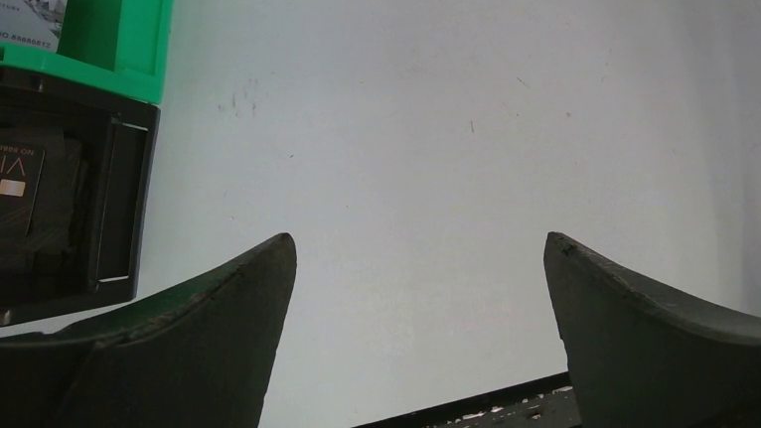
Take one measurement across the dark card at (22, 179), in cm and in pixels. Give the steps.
Physical span ≈ 5.4 cm
Endpoints: (22, 143), (22, 236)
Apparent span = 236 - 143 = 93 px
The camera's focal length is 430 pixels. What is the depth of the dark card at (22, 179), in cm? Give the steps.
Depth = focal length × physical span / apparent span = 430 × 5.4 / 93 = 25.0 cm
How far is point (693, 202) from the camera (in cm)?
47.3
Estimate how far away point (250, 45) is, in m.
0.306
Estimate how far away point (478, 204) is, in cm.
37.5
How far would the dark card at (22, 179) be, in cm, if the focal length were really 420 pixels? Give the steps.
Depth = focal length × physical span / apparent span = 420 × 5.4 / 93 = 24.4 cm
